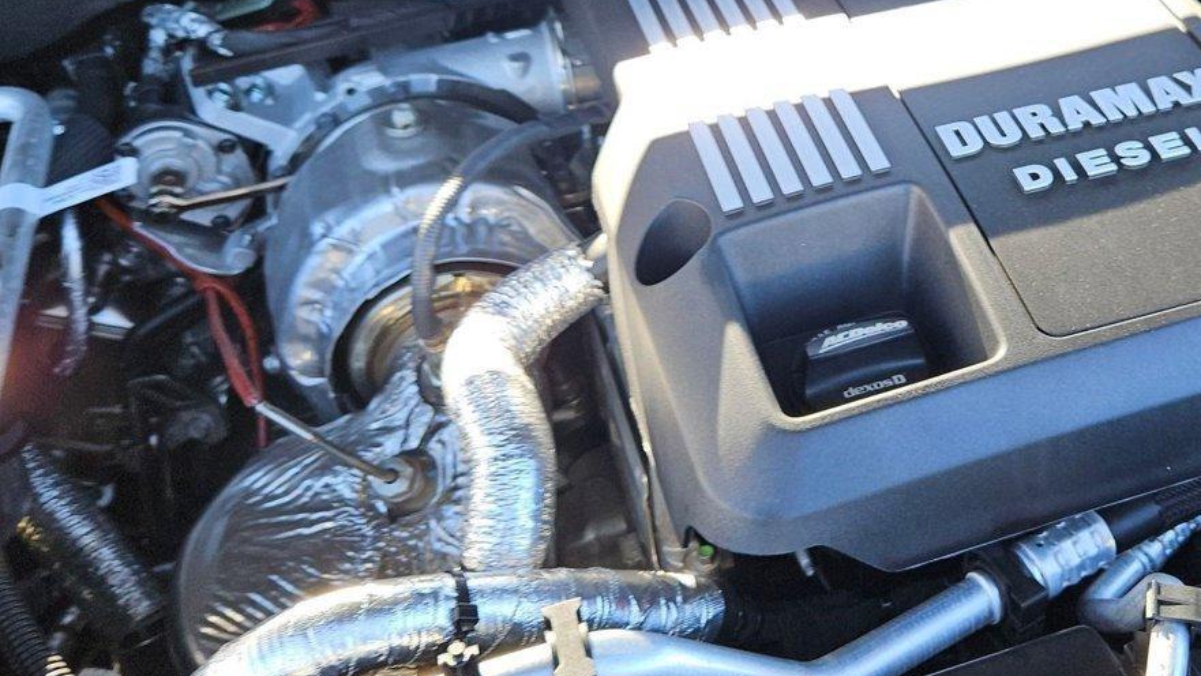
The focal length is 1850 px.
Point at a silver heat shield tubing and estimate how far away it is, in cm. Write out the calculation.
Location: (511, 406)
Endpoints: (490, 569), (537, 258)
Apparent size = √((537 − 490)² + (569 − 258)²) = 315 px
True size ≈ 17.7 cm
Depth = focal length × true size / apparent size = 1850 × 17.7 / 315 = 104.0 cm
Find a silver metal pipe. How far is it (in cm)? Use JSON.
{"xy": [749, 668], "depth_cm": 89.0}
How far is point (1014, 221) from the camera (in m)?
1.019
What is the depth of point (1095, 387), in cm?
95.5
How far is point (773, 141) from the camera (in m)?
1.050
